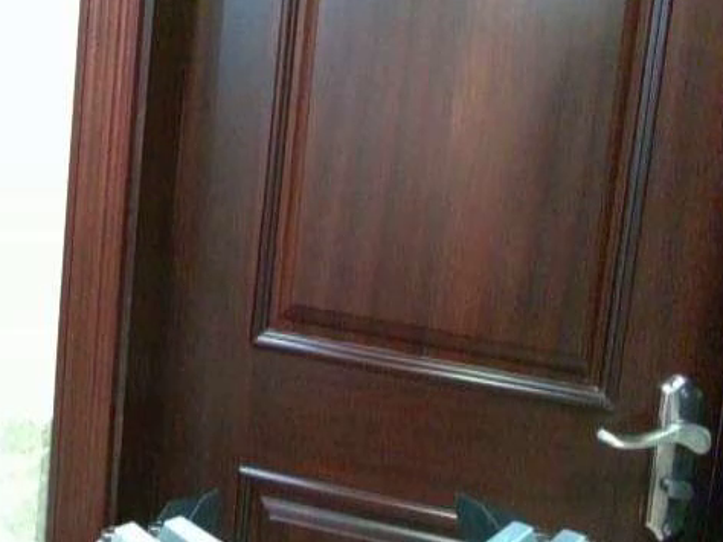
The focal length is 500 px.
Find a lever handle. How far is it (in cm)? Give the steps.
Pixel: (688, 434)
Endpoints: (597, 432), (711, 439)
Apparent span = √((711 - 597)² + (439 - 432)²) = 114 px
Actual span ≈ 11.5 cm
Distance from the camera = focal length · actual span / apparent span = 500 · 11.5 / 114 = 50.4 cm
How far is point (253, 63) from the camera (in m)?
0.612
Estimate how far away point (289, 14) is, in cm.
60.6
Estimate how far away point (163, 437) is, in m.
0.634
